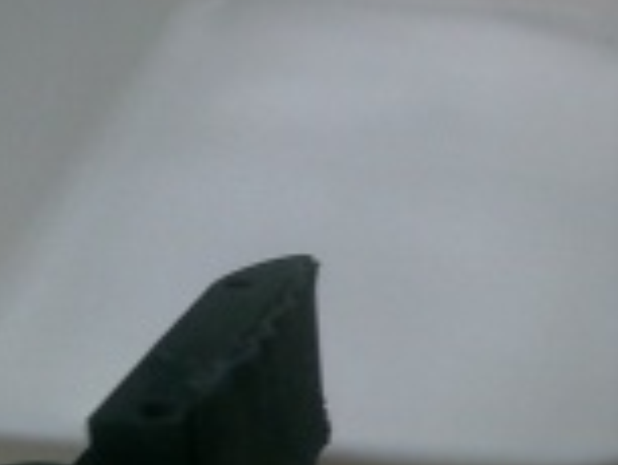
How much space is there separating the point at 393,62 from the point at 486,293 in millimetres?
119

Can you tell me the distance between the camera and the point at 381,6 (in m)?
0.36

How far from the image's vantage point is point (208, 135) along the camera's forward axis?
0.31 meters

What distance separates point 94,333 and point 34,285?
0.03 meters

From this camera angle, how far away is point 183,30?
0.36 metres

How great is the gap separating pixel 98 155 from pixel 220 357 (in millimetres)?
244

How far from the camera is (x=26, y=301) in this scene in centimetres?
26.9

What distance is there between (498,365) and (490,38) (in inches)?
6.19

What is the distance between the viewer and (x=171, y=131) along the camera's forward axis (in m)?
0.32

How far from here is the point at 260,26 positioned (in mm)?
360

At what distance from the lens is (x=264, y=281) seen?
9.3 cm

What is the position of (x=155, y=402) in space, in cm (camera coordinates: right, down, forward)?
(-1.1, 1.3, 7.1)

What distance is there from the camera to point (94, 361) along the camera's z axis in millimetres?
249

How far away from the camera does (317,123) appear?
1.024ft

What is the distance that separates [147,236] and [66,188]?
0.04 meters

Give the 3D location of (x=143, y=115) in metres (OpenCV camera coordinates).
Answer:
(-0.055, -0.041, 0.326)

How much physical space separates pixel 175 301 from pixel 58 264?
4.1cm

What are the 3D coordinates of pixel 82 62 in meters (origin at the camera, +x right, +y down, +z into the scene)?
(-0.071, -0.055, 0.310)
